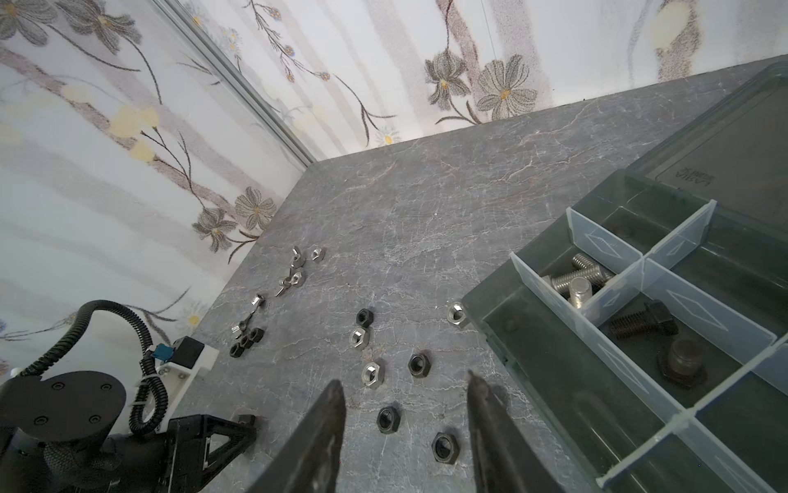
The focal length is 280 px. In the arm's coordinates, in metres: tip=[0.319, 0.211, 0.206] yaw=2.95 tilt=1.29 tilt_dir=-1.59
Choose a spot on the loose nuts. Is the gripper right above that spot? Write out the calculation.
Loose nuts: at (419, 364)
Where the gripper would land: (529, 467)
Gap right in the picture ≈ -0.089 m
Gap up in the picture ≈ 0.091 m
Picture right, in the arm's axes = (cos(yaw), sin(yaw)) = (cos(2.95), sin(2.95)) = (-0.982, 0.190)
Picture up, in the arm's axes = (-sin(yaw), cos(yaw)) = (-0.190, -0.982)
Move = gap right * picture right + gap up * picture up = -0.089 * (-0.982, 0.190) + 0.091 * (-0.190, -0.982) = (0.070, -0.106) m
Goal = tip + move = (0.319, 0.211) + (0.070, -0.106) = (0.389, 0.105) m
Distance to move = sqrt(0.070^2 + (-0.106)^2) = 0.127 m
Lined up (within 0.02 m)? 0.127 >= 0.02, so no
